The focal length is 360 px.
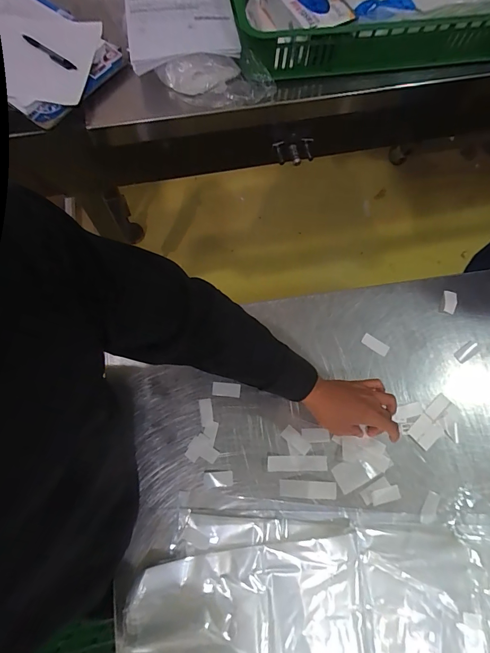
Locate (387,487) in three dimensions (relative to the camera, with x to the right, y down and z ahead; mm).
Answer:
(216, 244, 548)

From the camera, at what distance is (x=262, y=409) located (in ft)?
1.896

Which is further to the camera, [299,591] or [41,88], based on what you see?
[41,88]

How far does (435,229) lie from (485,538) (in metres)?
1.529

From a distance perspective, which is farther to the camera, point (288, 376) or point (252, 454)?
point (252, 454)

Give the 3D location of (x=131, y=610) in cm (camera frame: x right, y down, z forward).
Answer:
(-14.7, 36.7, 47.0)

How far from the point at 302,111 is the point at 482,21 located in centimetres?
35.7

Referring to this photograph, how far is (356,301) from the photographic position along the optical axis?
63.8 centimetres

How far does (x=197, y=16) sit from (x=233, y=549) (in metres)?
0.910

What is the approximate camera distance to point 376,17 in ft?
2.111

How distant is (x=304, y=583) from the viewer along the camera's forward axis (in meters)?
0.489

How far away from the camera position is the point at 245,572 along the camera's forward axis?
496 mm

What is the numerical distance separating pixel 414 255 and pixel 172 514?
1.607 meters

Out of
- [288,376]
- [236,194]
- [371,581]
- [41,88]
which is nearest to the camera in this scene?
[288,376]

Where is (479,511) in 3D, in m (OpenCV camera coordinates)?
(0.348, 0.274, 0.538)

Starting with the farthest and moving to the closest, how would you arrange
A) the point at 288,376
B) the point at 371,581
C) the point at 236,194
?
the point at 236,194 → the point at 371,581 → the point at 288,376

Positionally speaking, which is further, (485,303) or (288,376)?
(485,303)

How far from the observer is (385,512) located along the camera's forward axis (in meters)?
0.537

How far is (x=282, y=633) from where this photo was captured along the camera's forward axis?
47.2 cm

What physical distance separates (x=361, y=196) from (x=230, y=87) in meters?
1.168

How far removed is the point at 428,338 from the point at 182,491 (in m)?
0.473

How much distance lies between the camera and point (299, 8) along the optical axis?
2.182 ft

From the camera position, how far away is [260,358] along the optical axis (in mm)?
442
